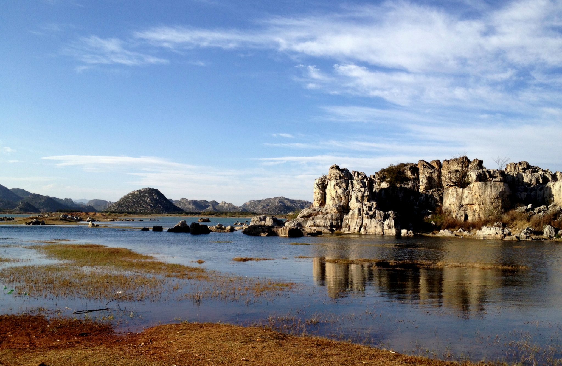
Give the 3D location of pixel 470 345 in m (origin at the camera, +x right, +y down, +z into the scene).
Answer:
(7.44, 6.40, 15.20)

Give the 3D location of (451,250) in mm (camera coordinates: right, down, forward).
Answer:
(25297, 9988, 57375)

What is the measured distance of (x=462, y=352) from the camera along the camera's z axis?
1439cm

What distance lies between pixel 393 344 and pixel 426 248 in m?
47.9

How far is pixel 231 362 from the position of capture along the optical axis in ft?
39.8

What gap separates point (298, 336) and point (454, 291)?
15.3 metres

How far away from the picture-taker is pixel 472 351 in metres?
14.5

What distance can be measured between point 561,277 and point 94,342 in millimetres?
36648

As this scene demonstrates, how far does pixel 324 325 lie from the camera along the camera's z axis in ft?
58.1

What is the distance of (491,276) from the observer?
108ft

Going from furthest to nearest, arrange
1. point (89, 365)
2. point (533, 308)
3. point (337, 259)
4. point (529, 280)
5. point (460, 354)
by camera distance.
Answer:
1. point (337, 259)
2. point (529, 280)
3. point (533, 308)
4. point (460, 354)
5. point (89, 365)

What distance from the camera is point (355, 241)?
73688 mm

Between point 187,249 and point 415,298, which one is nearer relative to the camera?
point 415,298

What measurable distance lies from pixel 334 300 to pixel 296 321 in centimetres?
541

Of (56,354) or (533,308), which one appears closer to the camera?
(56,354)

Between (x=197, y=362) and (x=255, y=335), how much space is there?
356 centimetres

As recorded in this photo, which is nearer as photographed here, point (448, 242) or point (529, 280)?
point (529, 280)

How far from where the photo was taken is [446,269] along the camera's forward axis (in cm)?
3747

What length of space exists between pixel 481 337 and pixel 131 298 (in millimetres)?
17866

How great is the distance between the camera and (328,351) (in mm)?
13461

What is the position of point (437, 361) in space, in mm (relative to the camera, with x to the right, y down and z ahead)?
(5220, 5977, 12922)

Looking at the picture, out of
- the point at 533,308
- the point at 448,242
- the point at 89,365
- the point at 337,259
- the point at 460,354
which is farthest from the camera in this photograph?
the point at 448,242

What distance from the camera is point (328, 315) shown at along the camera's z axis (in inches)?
771
